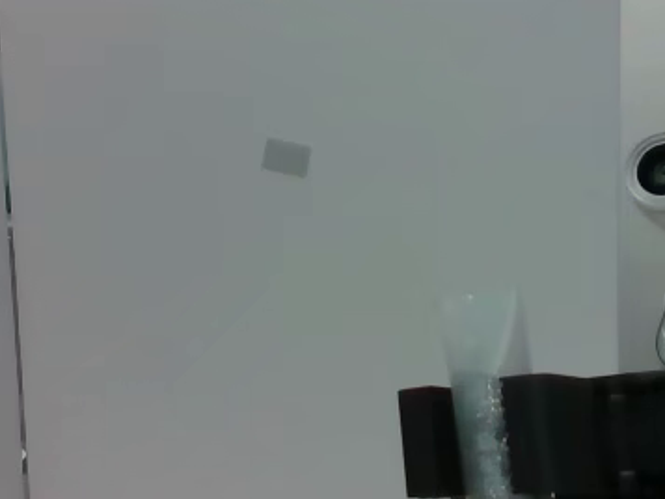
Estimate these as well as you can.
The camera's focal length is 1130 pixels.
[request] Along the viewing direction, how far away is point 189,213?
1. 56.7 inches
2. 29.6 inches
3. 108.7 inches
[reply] 2
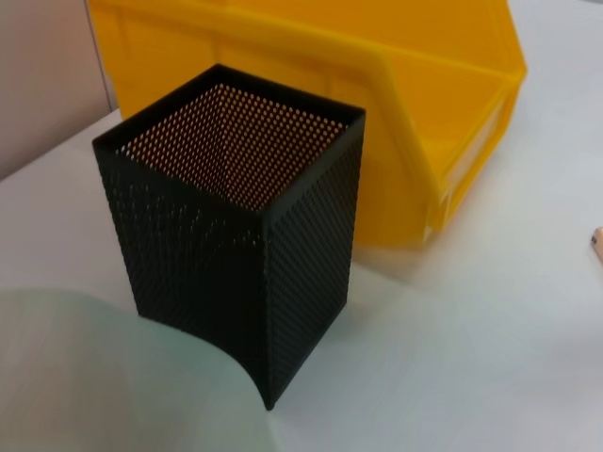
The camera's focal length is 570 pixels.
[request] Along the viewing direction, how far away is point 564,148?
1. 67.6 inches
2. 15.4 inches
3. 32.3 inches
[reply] 2
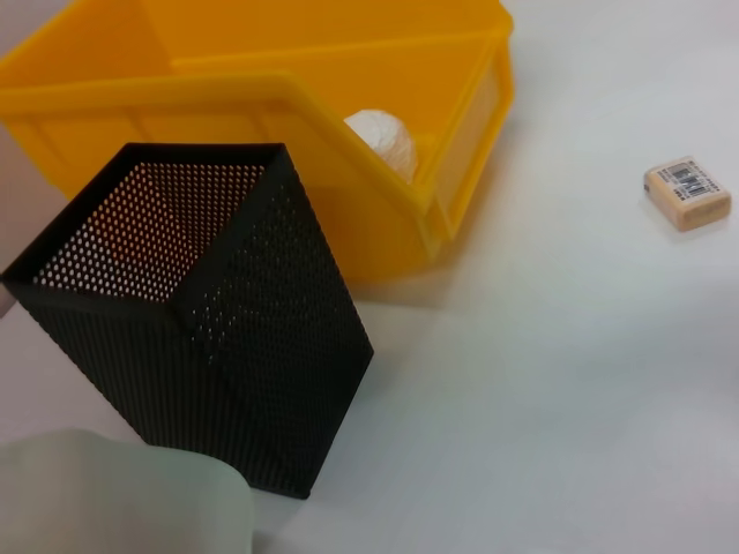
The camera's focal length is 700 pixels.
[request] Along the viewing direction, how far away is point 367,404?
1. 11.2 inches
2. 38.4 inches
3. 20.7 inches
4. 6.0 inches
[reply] 1
